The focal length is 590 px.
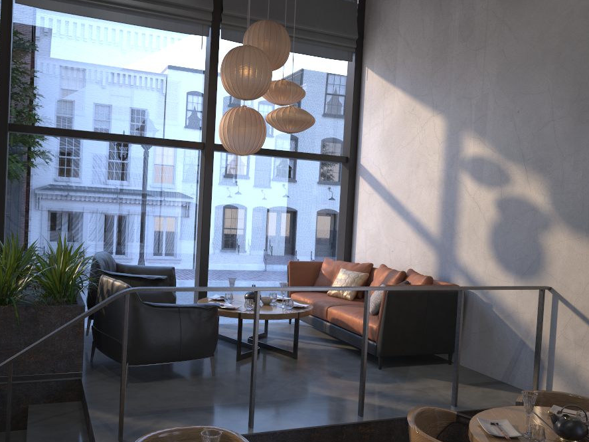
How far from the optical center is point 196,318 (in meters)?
4.44

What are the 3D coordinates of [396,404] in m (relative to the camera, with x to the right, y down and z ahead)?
(0.72, 1.30, 4.13)

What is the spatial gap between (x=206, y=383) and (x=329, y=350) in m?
1.61

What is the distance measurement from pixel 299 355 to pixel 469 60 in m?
3.13

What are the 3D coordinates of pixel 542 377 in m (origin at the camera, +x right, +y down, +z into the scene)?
(1.90, 1.20, 4.49)

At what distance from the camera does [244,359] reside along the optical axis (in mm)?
5144

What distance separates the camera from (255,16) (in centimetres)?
668

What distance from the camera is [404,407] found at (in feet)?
13.3

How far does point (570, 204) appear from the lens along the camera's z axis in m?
4.33

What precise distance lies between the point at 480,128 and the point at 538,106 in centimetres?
67

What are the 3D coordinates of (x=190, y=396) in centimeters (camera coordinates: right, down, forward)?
(-72, 122, 407)

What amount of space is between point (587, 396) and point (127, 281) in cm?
389

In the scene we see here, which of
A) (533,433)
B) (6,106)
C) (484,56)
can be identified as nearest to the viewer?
(533,433)

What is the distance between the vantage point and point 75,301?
4.70 metres

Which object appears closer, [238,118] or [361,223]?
[238,118]

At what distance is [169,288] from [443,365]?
3.01 metres

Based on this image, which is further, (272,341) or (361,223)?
(361,223)

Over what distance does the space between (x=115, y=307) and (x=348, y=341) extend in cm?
224

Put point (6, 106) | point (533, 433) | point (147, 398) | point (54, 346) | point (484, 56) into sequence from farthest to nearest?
point (6, 106), point (484, 56), point (54, 346), point (147, 398), point (533, 433)

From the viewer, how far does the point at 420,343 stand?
5.15m

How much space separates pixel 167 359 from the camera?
14.1 ft

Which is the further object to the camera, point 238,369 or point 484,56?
point 484,56

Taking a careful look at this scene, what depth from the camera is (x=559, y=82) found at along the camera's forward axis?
4.48 metres
